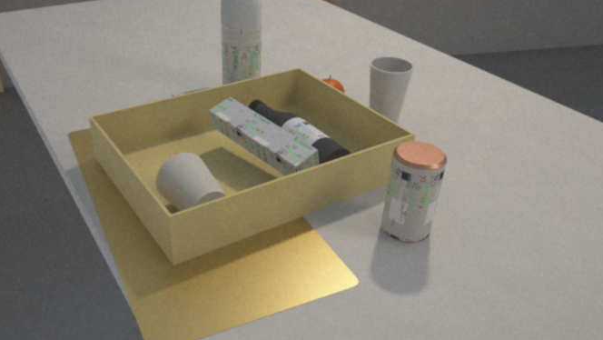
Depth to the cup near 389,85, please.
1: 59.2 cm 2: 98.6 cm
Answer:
2
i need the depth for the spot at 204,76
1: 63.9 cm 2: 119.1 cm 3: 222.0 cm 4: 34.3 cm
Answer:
2
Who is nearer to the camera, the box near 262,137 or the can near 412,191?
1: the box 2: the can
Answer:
2
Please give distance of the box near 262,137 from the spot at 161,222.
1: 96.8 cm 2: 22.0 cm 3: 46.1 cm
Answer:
2
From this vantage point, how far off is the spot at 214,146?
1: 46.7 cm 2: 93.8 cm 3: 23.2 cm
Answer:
2
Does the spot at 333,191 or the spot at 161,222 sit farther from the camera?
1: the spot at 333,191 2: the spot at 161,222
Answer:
1
